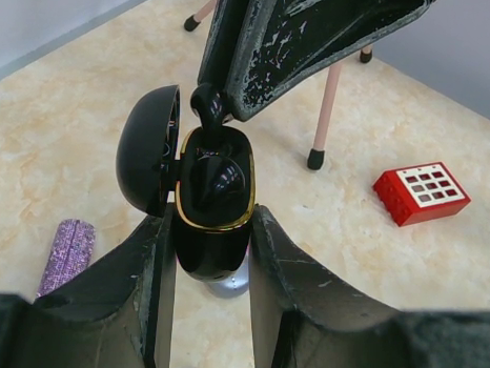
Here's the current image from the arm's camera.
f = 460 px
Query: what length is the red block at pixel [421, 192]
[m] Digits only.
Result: 0.102
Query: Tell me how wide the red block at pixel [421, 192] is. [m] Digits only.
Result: 0.069
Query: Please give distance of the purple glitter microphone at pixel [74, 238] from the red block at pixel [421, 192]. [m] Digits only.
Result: 0.407
